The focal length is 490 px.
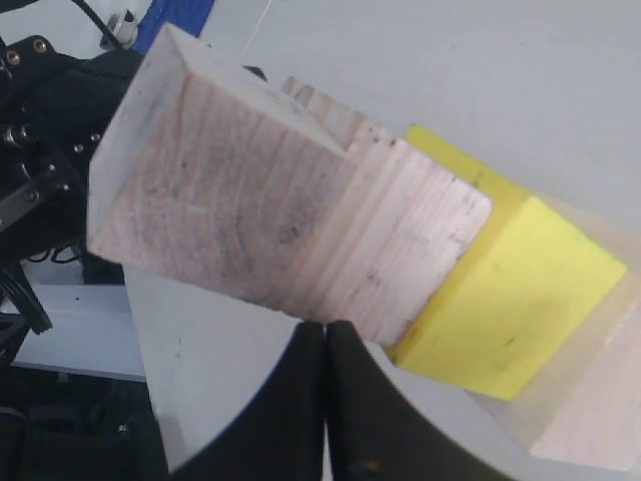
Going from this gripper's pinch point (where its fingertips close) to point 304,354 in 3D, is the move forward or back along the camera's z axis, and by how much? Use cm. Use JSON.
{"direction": "back", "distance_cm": 2.2}

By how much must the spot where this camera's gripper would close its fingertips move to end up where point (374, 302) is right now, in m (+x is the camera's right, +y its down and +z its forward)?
(0.013, -0.013, 0.004)

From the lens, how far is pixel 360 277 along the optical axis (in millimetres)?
120

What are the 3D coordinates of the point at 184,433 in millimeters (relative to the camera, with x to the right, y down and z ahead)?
(-130, 206, 484)

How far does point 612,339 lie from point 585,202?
131mm

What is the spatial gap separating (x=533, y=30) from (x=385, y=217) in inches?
10.99

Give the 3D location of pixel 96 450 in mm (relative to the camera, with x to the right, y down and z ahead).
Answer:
(-210, 217, 472)

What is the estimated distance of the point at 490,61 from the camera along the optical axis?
0.35m

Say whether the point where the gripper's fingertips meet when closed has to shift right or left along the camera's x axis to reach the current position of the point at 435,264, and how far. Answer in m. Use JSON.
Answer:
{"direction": "right", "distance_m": 0.029}

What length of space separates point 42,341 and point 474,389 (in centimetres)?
132.2

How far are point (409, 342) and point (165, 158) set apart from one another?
0.270 feet

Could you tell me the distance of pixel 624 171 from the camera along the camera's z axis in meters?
0.25

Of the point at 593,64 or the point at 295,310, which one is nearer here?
the point at 295,310

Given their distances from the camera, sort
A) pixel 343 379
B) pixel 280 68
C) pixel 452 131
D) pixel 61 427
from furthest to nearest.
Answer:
pixel 61 427, pixel 280 68, pixel 452 131, pixel 343 379

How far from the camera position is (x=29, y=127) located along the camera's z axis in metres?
0.20

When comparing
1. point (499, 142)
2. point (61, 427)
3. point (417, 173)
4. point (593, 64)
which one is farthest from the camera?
point (61, 427)

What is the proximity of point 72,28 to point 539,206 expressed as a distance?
2085 mm

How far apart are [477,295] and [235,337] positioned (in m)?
0.38

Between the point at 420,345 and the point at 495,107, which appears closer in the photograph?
the point at 420,345

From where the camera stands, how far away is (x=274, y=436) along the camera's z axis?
7.1 cm

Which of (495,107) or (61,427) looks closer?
(495,107)

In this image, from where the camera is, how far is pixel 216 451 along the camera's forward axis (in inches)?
2.66

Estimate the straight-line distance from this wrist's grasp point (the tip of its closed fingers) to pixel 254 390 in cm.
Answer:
32.6

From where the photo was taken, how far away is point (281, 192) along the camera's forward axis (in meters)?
0.10

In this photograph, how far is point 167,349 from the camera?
58.1cm

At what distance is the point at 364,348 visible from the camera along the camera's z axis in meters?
0.10

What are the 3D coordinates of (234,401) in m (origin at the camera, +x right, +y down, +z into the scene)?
(-0.074, 0.159, 0.440)
